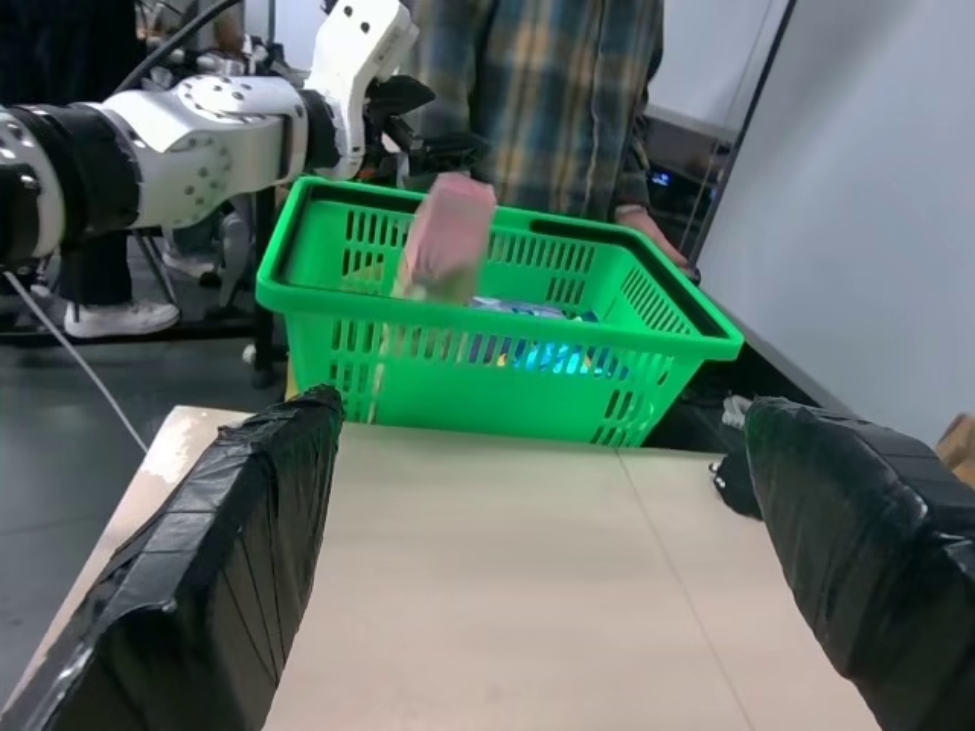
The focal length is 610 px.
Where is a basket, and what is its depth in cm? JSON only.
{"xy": [488, 343], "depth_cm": 50.7}
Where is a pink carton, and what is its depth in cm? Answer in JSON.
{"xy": [445, 238], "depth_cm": 47.0}
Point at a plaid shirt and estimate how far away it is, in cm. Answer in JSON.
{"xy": [541, 90], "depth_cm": 78.7}
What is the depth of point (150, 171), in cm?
29.0
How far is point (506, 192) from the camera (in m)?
0.831
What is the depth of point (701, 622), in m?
0.397
